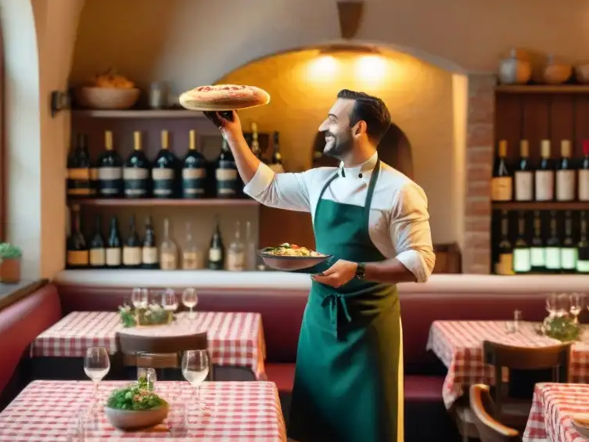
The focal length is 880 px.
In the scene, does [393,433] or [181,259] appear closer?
[393,433]

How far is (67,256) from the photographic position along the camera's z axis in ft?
17.8

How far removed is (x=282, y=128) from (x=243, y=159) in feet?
9.87

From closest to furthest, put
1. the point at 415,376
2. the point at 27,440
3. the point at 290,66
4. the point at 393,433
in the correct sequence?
the point at 27,440
the point at 393,433
the point at 415,376
the point at 290,66

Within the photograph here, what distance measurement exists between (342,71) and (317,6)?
0.88 metres

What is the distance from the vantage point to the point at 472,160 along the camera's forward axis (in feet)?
17.6

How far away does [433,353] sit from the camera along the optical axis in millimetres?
4954

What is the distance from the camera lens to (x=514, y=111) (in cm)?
558

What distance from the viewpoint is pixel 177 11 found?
546cm

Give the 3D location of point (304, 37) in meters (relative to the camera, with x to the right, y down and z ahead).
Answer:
(0.06, -1.13, 5.40)

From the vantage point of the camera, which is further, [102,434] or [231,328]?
[231,328]

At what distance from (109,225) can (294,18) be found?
174 cm

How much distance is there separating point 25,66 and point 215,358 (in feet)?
6.22

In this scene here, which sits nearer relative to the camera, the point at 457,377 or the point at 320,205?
the point at 320,205

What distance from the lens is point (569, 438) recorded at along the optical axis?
8.42 feet

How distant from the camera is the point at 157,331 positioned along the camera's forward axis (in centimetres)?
412

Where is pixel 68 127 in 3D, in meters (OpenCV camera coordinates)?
(-1.37, -0.57, 5.38)

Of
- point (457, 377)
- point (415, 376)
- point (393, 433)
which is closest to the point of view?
point (393, 433)

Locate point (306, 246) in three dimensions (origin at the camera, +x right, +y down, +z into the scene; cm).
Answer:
(8, 17, 614)

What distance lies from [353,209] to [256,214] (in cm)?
269

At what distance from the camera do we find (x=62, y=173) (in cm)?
528

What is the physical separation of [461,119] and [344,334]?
116 inches

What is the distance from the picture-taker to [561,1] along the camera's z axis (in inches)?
211
